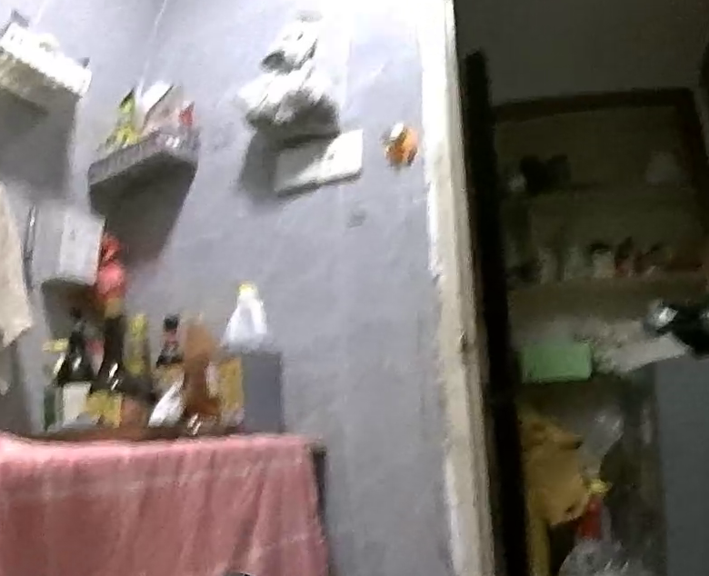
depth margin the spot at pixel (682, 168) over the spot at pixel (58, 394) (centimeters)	105.5
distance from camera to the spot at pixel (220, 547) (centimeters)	58.6
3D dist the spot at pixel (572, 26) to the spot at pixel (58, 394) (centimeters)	188.6
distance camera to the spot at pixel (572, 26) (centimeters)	175.4
